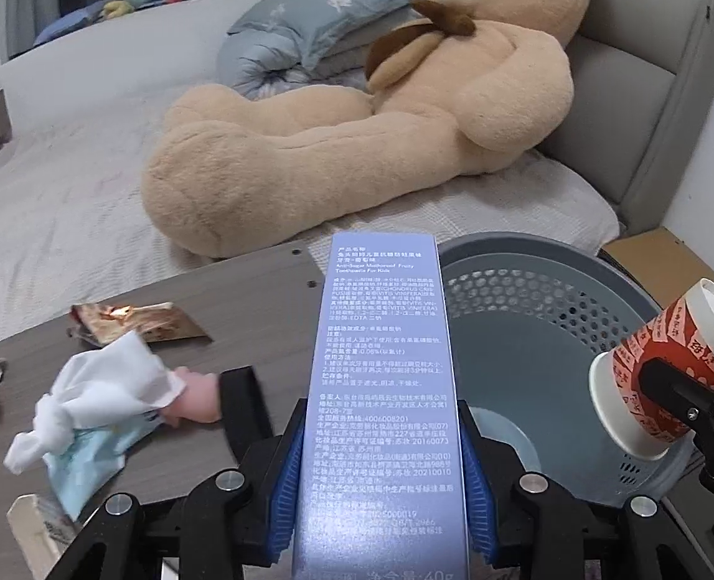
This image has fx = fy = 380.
camera distance: the white tissue near (x=102, y=394) less than the large teddy bear near (x=381, y=102)? Return a boolean. true
I need the actual distance from the wooden table near (x=257, y=281) to the spot at pixel (x=678, y=134), not the on-screen one. Answer in a sentence. The real-world distance between the wooden table near (x=257, y=281) and the spot at pixel (x=678, y=134) is approximately 89.7 centimetres.
The cup near (x=677, y=333) or the wooden table near (x=257, y=281): which one is nearer the camera? Answer in a sentence. Comparing how far the cup near (x=677, y=333) and the wooden table near (x=257, y=281) are from the camera, the nearer is the cup.
Tell which is farther away: the grey-blue perforated trash bin near (x=543, y=295) or the spot at pixel (x=678, y=134). Answer in a sentence. Given the grey-blue perforated trash bin near (x=543, y=295) and the spot at pixel (x=678, y=134), the farther one from the lens is the spot at pixel (x=678, y=134).
From where this photo was taken, how far away is the light-blue packet near (x=89, y=455)? Answer in a sentence. The camera is separated from the light-blue packet near (x=89, y=455) by 16.8 centimetres.
which is nearer, the spot at pixel (x=283, y=353) or the spot at pixel (x=351, y=441)
Answer in a sentence. Looking at the spot at pixel (x=283, y=353) and the spot at pixel (x=351, y=441), the camera sits closer to the spot at pixel (x=351, y=441).
